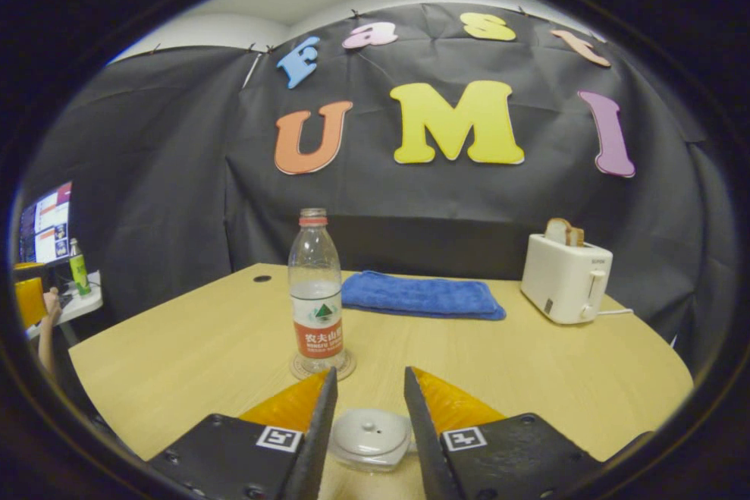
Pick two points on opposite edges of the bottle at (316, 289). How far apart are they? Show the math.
True span ≈ 5.8 cm
Opposite edges: (290, 292), (340, 288)
Apparent span = √((340 - 290)² + (292 - 288)²) = 50 px
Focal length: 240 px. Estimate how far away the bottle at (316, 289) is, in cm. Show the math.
Distance from the camera = focal length · true span / apparent span = 240 · 5.8 / 50 = 27.8 cm
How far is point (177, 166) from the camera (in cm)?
66.9
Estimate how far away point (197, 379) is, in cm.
24.3
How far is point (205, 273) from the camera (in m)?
0.854
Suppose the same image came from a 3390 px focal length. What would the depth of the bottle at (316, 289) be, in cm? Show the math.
Distance from the camera = focal length · true span / apparent span = 3390 · 5.8 / 50 = 393.2 cm
